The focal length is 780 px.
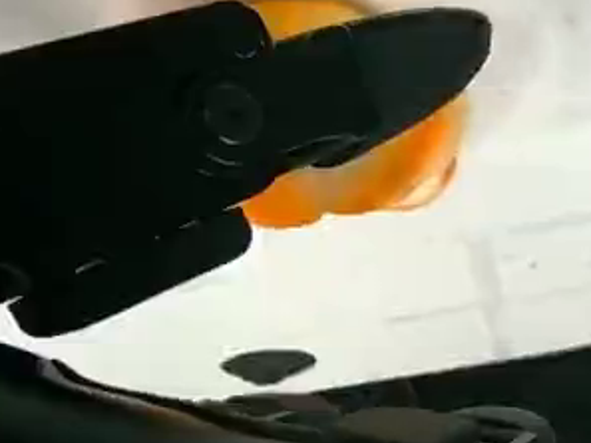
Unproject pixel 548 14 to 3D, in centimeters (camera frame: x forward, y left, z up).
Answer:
(21.7, -7.1, 5.8)

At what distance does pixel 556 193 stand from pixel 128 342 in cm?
26.2

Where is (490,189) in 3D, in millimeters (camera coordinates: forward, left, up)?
(310, -79, 13)

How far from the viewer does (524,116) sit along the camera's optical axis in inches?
10.36

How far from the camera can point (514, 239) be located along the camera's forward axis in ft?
1.158

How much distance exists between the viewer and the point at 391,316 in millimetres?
441

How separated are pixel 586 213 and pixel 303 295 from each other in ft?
0.492

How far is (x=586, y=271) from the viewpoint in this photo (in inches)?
15.39

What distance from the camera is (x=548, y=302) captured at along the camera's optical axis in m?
0.431

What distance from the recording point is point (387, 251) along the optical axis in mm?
362

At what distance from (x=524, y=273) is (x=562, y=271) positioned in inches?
0.79

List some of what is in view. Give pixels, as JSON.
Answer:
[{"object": "bun", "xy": [363, 171]}]

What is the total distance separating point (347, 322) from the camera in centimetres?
44.8

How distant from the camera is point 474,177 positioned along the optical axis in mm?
301
